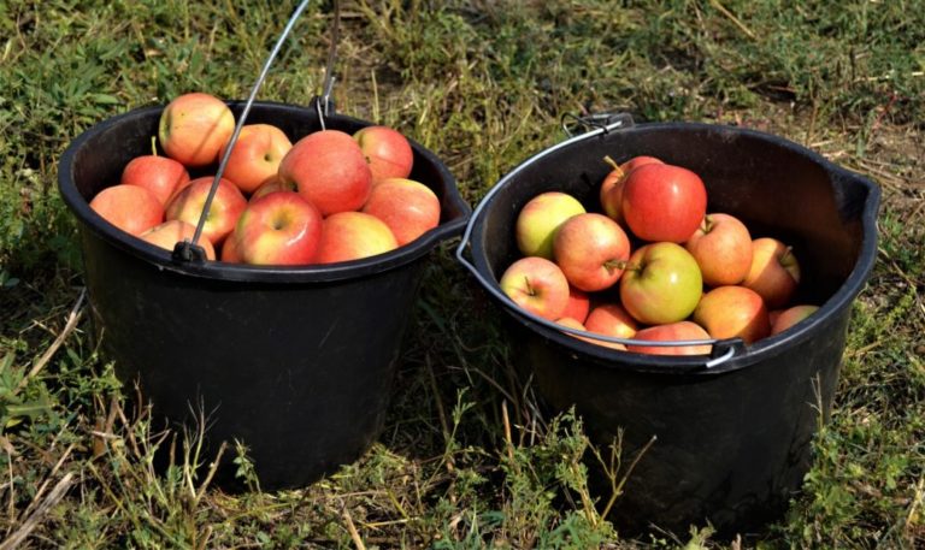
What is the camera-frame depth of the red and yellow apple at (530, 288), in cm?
271.9
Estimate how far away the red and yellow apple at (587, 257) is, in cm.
279.1
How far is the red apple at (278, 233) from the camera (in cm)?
252.0
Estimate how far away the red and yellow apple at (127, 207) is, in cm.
265.0
